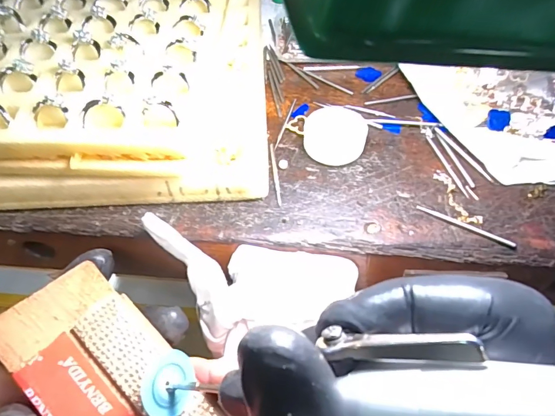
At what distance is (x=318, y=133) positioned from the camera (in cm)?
21.3

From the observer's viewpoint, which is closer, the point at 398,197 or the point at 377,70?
the point at 398,197

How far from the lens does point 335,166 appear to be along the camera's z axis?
209 mm

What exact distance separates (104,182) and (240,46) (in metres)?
0.13

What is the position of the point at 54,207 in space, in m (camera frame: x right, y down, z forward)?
(-0.109, 0.000, 0.196)

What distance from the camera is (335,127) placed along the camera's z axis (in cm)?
21.2

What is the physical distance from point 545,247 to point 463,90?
0.10 meters

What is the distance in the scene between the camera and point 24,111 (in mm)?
186

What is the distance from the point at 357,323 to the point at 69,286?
5.08 inches

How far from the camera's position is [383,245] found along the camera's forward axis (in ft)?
0.59

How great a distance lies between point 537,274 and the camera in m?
0.18

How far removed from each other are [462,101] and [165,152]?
16.8 cm

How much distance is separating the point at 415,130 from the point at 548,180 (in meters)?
0.07

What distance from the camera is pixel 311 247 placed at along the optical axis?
183mm

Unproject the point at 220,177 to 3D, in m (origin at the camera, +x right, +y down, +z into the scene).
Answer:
(-0.027, -0.015, 0.189)

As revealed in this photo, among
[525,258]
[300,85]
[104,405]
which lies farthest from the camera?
[300,85]

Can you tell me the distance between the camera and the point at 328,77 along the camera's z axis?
0.25 metres

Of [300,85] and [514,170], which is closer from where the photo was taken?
[514,170]

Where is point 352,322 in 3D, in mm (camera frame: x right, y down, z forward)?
(18, 28, 98)

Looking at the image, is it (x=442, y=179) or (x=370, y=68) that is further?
(x=370, y=68)

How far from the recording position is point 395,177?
203 millimetres

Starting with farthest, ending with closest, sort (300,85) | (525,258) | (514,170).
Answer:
(300,85) > (514,170) > (525,258)

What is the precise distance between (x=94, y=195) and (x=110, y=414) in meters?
0.10
